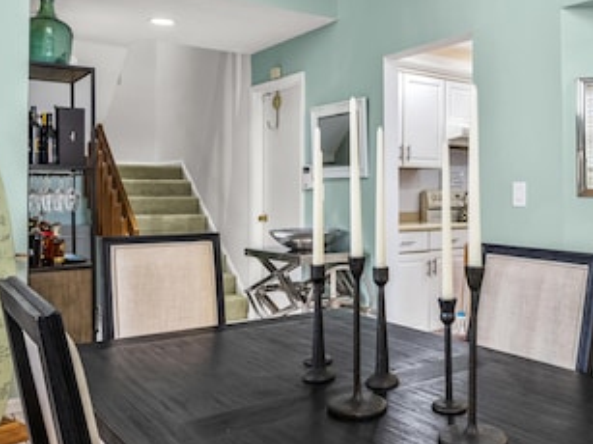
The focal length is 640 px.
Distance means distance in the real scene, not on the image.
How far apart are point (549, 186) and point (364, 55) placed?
1723mm

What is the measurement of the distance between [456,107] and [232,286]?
97.9 inches

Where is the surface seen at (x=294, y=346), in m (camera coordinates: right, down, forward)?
(0.00, 0.36, 1.89)

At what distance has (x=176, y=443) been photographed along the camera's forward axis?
120cm

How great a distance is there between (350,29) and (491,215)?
5.74 ft

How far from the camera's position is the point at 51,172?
3.81 meters

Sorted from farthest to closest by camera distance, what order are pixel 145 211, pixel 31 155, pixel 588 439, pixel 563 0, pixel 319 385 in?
pixel 145 211, pixel 31 155, pixel 563 0, pixel 319 385, pixel 588 439

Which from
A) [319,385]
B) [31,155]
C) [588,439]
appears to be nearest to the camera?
[588,439]

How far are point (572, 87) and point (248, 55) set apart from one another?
11.2ft

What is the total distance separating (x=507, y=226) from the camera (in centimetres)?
323

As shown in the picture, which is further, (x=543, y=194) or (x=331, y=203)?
(x=331, y=203)

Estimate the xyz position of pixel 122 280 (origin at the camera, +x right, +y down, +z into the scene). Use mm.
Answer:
(-575, 196, 2326)

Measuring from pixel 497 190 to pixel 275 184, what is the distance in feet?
7.77

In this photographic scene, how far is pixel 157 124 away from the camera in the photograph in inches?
298

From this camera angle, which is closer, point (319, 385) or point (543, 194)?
point (319, 385)

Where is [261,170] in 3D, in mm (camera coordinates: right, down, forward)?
(-268, -433, 5464)

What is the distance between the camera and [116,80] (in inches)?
295

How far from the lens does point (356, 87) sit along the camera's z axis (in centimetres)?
428

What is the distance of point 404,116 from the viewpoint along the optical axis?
4474mm

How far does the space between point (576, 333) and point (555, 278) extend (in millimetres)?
170

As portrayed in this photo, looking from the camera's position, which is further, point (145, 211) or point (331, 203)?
point (145, 211)

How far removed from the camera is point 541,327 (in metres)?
1.82

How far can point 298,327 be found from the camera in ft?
7.11
